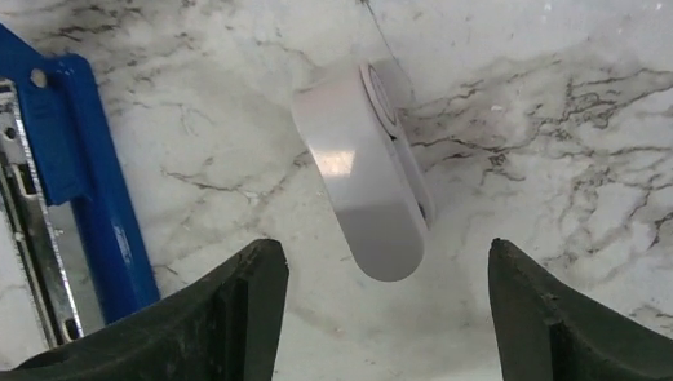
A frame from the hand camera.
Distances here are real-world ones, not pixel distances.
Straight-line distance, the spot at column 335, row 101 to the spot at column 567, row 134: eight centimetres.
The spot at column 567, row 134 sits eighteen centimetres from the camera.
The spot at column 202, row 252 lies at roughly twenty-two centimetres from the camera.
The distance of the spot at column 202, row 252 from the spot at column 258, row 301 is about eleven centimetres.
